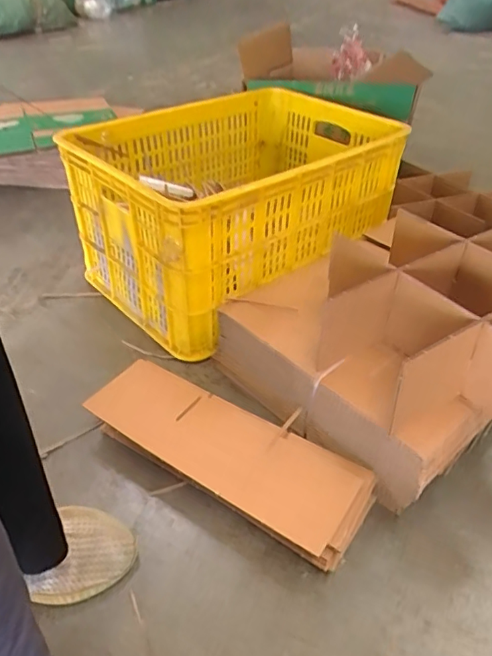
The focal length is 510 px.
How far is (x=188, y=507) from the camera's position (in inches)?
27.51

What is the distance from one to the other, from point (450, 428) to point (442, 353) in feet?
0.42

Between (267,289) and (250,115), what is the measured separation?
0.44 m

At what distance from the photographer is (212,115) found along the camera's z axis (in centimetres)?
108.8

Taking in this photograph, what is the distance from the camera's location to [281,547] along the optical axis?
25.77 inches

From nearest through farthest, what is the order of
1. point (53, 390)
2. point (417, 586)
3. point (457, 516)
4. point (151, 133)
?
1. point (417, 586)
2. point (457, 516)
3. point (53, 390)
4. point (151, 133)

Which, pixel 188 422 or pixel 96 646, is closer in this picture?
pixel 96 646

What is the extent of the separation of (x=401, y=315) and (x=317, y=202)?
28.0 cm

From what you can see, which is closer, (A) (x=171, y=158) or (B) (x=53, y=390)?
(B) (x=53, y=390)

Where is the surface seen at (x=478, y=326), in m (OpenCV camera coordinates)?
(0.278, -0.001, 0.610)

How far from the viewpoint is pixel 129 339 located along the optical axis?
95.6 centimetres

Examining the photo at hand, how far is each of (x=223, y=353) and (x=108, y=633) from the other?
1.453ft

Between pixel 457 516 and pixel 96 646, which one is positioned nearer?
pixel 96 646

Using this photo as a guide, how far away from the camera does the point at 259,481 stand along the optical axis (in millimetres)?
658

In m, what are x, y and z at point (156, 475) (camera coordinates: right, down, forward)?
(-0.128, 0.211, 0.733)

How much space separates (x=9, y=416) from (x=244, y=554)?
36.3 centimetres

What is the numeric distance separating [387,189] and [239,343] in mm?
455

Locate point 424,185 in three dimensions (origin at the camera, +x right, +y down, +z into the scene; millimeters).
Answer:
(434, -346, 1240)

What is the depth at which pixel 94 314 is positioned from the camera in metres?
1.01

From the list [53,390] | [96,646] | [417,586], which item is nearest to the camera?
[96,646]

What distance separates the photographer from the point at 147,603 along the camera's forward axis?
592 mm

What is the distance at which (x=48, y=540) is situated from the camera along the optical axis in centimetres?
51.5

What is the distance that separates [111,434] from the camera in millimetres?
781
